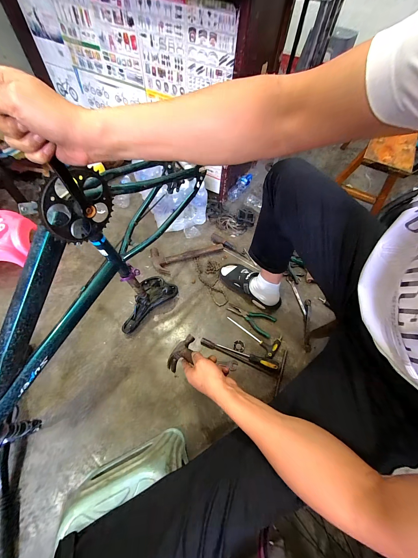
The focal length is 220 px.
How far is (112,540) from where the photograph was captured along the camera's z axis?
1.161ft

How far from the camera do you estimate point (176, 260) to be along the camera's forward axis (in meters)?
0.954

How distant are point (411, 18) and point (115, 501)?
754 mm

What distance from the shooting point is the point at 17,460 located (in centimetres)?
59.7

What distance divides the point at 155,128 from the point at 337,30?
1908 mm

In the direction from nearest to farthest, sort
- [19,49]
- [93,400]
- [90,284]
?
[90,284] → [93,400] → [19,49]

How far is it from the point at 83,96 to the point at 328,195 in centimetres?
132.6

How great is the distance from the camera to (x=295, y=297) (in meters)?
0.904

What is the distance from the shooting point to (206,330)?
815 mm

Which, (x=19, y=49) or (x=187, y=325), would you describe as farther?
(x=19, y=49)

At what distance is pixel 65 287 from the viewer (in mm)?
873

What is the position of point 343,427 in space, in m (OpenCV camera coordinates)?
(0.233, 0.258, 0.382)

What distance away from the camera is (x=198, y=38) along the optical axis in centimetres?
73.4

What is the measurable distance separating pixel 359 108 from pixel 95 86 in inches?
51.29

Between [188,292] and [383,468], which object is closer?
[383,468]

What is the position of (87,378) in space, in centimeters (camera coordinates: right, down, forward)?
(-39.1, 32.1, 71.7)

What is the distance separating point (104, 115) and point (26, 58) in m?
1.414

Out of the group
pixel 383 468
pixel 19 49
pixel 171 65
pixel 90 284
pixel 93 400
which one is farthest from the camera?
pixel 19 49

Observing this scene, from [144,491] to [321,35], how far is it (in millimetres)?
1843

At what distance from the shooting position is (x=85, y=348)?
0.762 meters

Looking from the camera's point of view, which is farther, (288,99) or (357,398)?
(357,398)

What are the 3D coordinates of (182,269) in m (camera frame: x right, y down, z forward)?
(-0.114, -0.039, 0.948)

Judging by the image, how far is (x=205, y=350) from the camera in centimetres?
77.2
